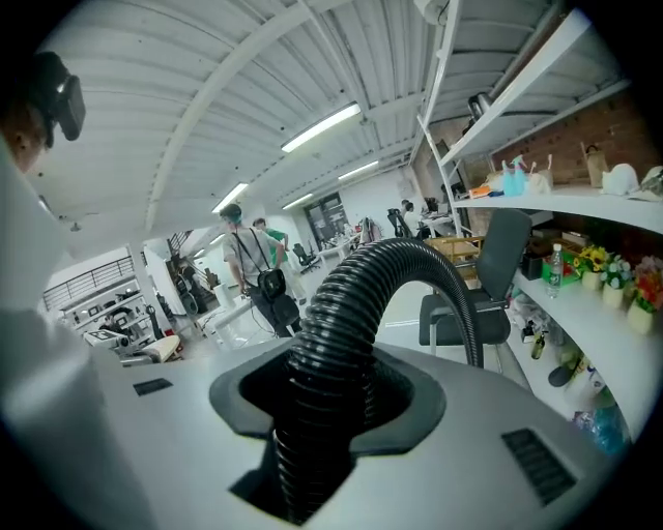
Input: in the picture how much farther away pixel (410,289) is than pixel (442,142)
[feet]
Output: 3.0
